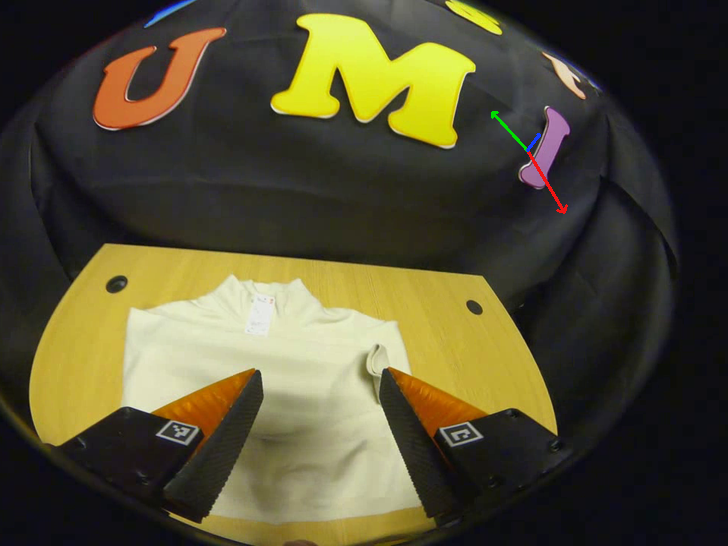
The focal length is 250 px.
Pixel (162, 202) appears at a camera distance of 34.1 cm.
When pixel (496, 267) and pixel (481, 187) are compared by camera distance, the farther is pixel (496, 267).
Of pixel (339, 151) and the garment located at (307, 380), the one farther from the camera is pixel (339, 151).
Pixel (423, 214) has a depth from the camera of 50.7 cm.
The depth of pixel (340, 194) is 42.9 cm.
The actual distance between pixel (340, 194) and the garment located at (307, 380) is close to 36.4 cm.
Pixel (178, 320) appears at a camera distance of 31.3 cm.
